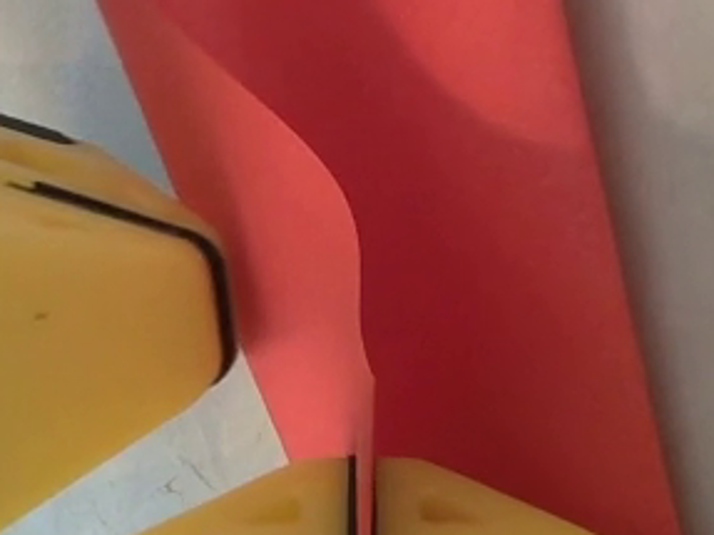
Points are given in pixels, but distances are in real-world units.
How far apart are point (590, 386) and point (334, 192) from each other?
0.036m

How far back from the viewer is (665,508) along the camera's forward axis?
0.080m

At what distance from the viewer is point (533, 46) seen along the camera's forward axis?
0.270ft

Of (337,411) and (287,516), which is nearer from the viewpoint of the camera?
(287,516)

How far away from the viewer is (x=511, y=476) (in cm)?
9.3

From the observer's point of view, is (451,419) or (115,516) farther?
(115,516)

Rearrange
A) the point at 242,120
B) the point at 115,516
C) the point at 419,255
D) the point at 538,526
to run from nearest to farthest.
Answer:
the point at 538,526
the point at 419,255
the point at 242,120
the point at 115,516

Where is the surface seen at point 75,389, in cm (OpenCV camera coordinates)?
(-2.5, 1.1, 8.8)

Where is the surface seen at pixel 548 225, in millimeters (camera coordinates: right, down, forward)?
(16, -4, 84)

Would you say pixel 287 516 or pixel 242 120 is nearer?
pixel 287 516

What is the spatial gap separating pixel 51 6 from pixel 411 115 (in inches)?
4.83

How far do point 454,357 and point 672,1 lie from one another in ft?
0.130

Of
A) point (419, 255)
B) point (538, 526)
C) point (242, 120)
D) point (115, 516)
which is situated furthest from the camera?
point (115, 516)

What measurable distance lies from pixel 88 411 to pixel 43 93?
0.126 meters

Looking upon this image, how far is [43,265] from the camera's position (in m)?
0.085

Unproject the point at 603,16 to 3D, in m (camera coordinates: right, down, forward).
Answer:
(0.021, -0.021, 0.080)

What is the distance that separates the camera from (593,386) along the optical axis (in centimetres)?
8.4

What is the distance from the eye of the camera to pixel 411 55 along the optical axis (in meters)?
0.093

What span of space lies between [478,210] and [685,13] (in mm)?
26

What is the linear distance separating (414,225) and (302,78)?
0.023 metres

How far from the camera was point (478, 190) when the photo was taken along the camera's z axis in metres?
0.089

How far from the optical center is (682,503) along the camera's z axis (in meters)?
0.080

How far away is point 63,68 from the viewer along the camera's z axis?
0.615 ft
